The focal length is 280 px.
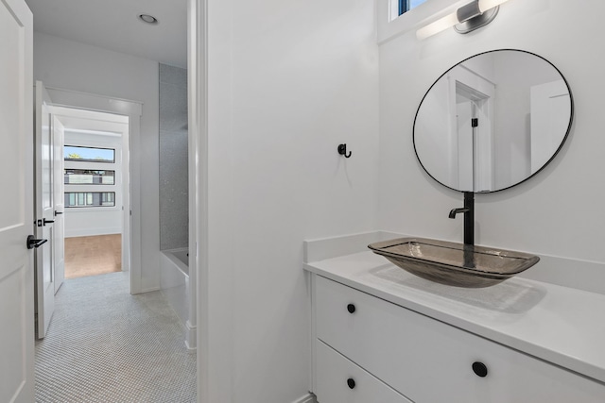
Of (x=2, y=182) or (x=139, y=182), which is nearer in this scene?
(x=2, y=182)

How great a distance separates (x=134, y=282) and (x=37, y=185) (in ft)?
4.61

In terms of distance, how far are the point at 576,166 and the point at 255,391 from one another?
1.62m

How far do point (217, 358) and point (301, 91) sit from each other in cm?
127

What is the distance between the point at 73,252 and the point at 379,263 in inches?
235

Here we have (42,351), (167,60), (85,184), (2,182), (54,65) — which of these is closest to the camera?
(2,182)

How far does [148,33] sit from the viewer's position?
2658 millimetres

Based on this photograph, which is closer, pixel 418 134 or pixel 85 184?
pixel 418 134

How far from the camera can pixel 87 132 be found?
6.53 metres

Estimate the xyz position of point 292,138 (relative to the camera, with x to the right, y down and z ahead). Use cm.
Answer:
(-5, -31, 135)

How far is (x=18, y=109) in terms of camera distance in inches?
49.4

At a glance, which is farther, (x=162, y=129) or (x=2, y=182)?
(x=162, y=129)

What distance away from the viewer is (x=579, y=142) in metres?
1.06

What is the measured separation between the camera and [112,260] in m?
4.59

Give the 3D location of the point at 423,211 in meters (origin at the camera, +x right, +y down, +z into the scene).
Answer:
(0.68, 0.06, 1.56)

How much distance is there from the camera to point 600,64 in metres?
1.01

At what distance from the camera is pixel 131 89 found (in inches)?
121

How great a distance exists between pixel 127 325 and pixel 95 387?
83 centimetres

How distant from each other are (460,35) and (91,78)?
3.32 m

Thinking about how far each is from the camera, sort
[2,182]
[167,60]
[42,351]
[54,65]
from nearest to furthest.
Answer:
1. [2,182]
2. [42,351]
3. [54,65]
4. [167,60]

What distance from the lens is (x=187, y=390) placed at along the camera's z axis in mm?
1635

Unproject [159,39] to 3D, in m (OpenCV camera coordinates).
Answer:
(-1.42, -1.61, 2.75)

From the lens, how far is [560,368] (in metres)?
0.67
